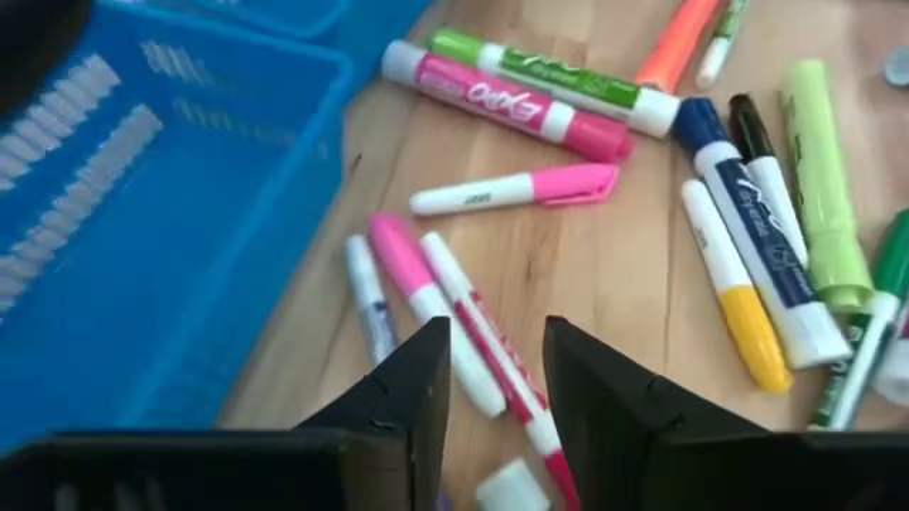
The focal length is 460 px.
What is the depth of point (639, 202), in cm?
19.6
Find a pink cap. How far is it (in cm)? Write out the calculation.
Position in the image: (399, 254)
Opposite edges: (381, 260), (416, 243)
Apparent size = sqrt((416 - 381)^2 + (260 - 243)^2) = 39 px
Actual size ≈ 1.5 cm
Depth = focal length * actual size / apparent size = 460 * 1.5 / 39 = 17.7 cm
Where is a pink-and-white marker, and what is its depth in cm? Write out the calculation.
Position in the image: (446, 80)
Opposite edges: (384, 57), (631, 150)
Apparent size = sqrt((631 - 384)^2 + (150 - 57)^2) = 264 px
Actual size ≈ 12.2 cm
Depth = focal length * actual size / apparent size = 460 * 12.2 / 264 = 21.3 cm
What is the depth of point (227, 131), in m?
0.205
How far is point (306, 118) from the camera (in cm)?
18.1
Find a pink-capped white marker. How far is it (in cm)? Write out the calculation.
Position in the image: (570, 185)
Opposite edges: (411, 201), (616, 180)
Apparent size = sqrt((616 - 411)^2 + (201 - 180)^2) = 206 px
Actual size ≈ 8.7 cm
Depth = focal length * actual size / apparent size = 460 * 8.7 / 206 = 19.4 cm
